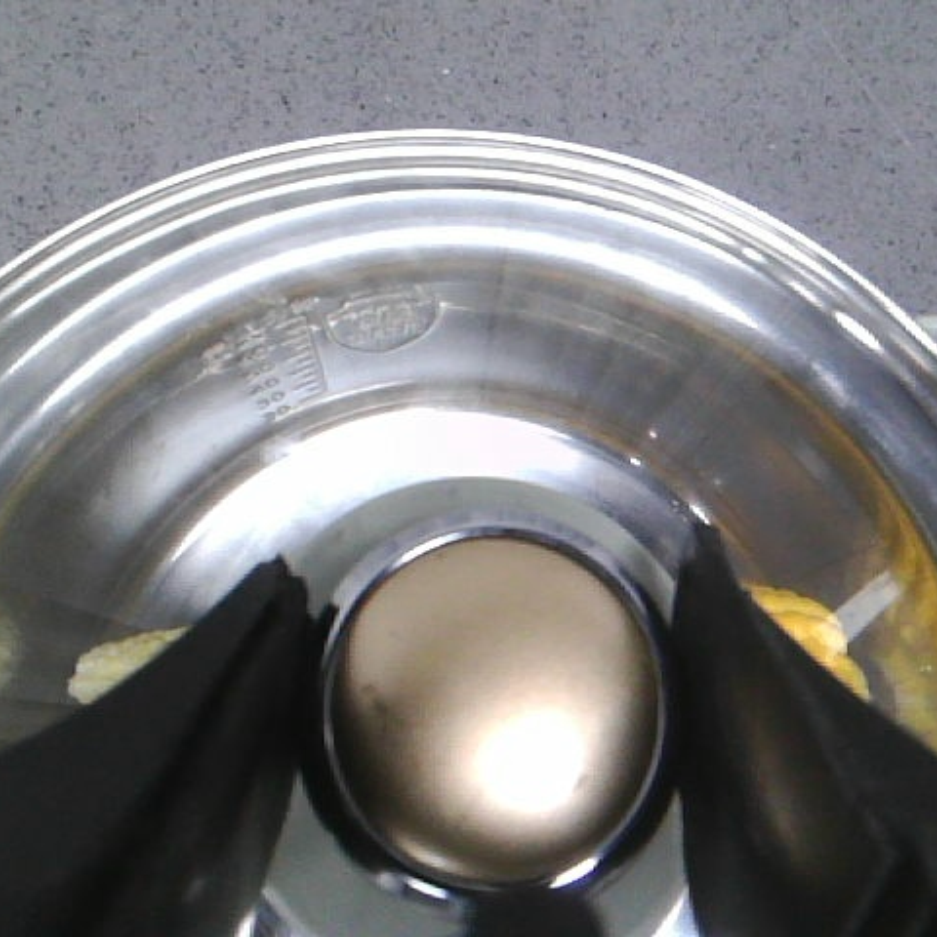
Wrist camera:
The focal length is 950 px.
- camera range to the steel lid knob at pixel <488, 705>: 104 millimeters
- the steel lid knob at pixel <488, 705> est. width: 38 millimeters
